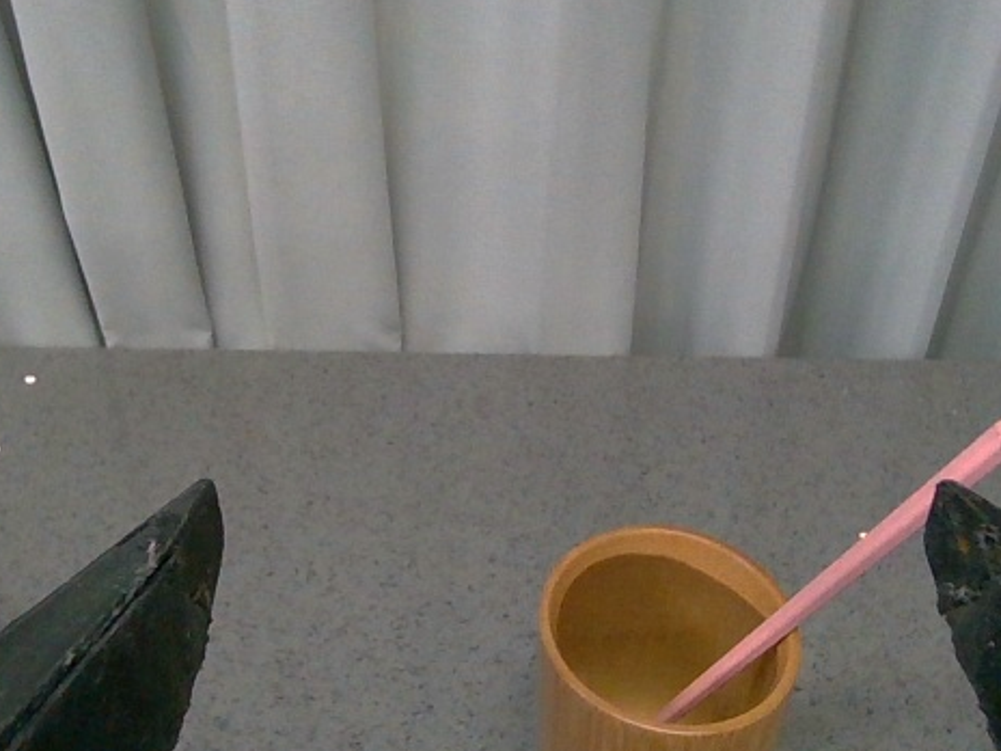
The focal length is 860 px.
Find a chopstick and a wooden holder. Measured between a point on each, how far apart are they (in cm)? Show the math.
Chopstick: pixel (851, 570), depth: about 24.9 cm
Wooden holder: pixel (656, 734), depth: about 24.6 cm
Gap in the image plane: about 7.4 cm
Depth gap = 24.9 - 24.6 = 0.3 cm
Total distance = sqrt(gap in the image plane^2 + depth gap^2) = sqrt(7.4^2 + 0.3^2) = 7.4 cm
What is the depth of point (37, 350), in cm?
62.9
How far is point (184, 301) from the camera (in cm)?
61.7
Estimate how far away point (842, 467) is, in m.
0.526
